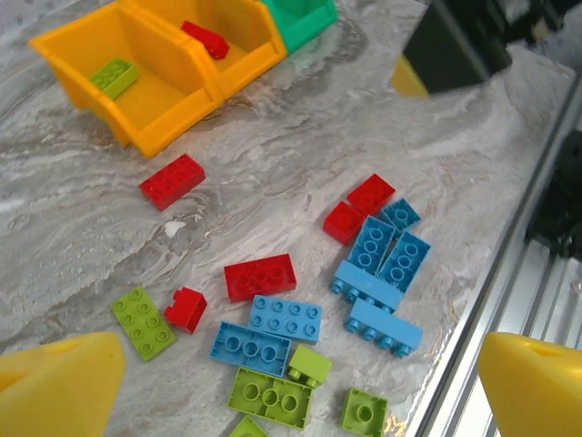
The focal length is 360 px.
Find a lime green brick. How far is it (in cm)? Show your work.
Location: (310, 368)
Edges: (292, 358), (327, 376)
Span in pixels = √((327 - 292)² + (376 - 358)²) = 39 px
True span ≈ 3.1 cm
Depth = focal length · true span / span in pixels = 360 · 3.1 / 39 = 28.6 cm
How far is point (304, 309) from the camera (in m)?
0.33
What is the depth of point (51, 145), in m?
0.42
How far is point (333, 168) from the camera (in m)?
0.43
